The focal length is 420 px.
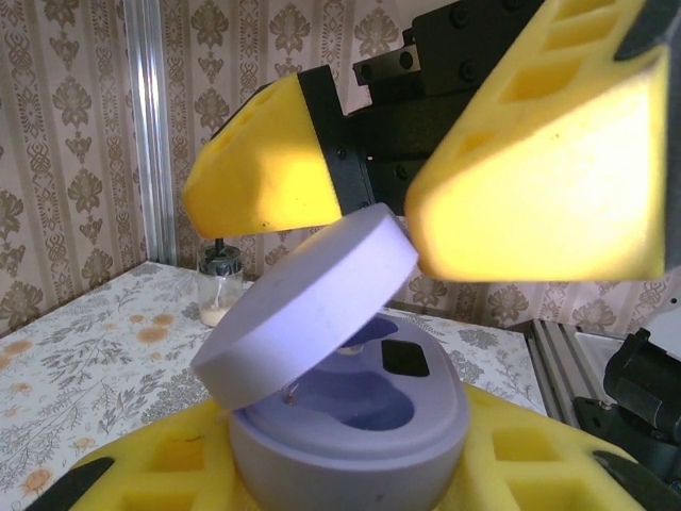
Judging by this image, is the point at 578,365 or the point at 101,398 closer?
the point at 101,398

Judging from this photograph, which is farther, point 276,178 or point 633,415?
point 633,415

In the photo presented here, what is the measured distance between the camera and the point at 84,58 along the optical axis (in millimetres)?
619

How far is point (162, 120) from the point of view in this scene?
0.756 m

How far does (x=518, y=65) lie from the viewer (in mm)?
69

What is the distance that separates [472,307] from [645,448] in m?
0.368

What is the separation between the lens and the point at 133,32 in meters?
0.688

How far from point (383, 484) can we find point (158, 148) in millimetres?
831

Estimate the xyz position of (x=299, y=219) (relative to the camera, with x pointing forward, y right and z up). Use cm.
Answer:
(15.0, -1.6, 1.3)

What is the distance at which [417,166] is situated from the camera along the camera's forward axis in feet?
0.500

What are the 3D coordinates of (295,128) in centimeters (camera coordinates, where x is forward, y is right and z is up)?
(14.5, -1.7, 4.5)

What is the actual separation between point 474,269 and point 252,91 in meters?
0.726

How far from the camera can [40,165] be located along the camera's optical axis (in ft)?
1.909

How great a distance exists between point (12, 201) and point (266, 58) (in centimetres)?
42.7

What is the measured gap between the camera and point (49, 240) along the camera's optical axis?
0.614 meters

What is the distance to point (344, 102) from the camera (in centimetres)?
67.7

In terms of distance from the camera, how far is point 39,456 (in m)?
0.388

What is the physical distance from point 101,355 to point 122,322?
0.269ft

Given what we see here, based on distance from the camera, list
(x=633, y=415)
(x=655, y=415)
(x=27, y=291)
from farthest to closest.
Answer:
(x=27, y=291) > (x=633, y=415) > (x=655, y=415)

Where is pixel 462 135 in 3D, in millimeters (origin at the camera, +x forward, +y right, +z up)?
(65, 19, 19)

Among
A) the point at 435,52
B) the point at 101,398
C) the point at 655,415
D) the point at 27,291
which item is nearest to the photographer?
the point at 435,52

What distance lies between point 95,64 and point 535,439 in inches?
30.79
